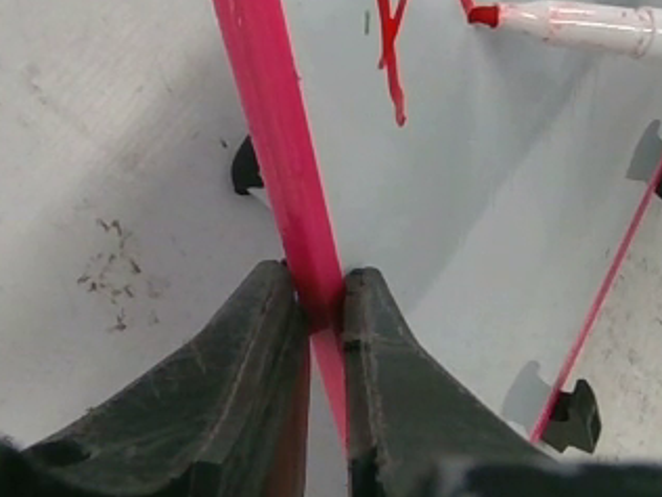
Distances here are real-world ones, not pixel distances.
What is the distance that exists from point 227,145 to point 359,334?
0.759 ft

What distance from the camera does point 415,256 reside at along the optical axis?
166 millimetres

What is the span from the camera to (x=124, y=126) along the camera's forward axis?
0.32m

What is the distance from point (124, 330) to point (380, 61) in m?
0.19

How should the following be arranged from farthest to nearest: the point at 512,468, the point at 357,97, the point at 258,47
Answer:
the point at 357,97 > the point at 258,47 > the point at 512,468

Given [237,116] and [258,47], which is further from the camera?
[237,116]

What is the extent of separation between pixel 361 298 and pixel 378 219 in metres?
0.03

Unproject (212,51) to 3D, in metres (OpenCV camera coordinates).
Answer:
(-0.045, -0.075, 0.341)

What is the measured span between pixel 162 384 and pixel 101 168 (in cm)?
22.4

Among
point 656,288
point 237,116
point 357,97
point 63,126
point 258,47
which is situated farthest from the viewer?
point 656,288

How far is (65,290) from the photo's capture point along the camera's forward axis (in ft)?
0.95

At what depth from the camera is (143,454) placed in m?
0.07

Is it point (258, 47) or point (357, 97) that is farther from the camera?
point (357, 97)

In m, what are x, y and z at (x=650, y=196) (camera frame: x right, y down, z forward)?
(0.148, -0.024, 0.415)

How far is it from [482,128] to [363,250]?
4.9 cm

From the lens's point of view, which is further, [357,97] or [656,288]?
[656,288]

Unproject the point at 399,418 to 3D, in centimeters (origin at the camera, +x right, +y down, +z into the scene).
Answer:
(0.6, 1.6, 8.5)

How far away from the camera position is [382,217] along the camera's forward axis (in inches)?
5.75

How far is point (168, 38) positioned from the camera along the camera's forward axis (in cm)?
33.4

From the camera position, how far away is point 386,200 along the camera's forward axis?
146mm

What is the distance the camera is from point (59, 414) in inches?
10.96

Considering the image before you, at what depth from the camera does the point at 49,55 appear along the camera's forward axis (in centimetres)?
30.9
